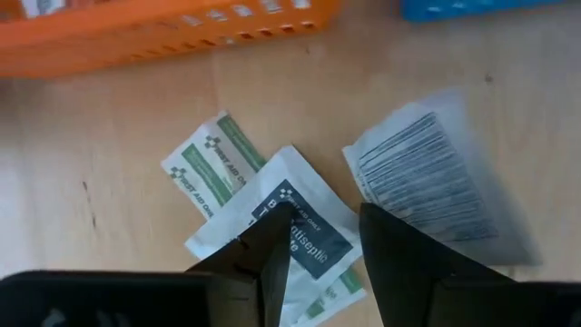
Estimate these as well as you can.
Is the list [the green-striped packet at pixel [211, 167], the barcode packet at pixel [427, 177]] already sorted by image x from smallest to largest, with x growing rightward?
yes
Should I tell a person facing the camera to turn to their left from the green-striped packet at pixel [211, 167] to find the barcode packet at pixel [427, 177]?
yes
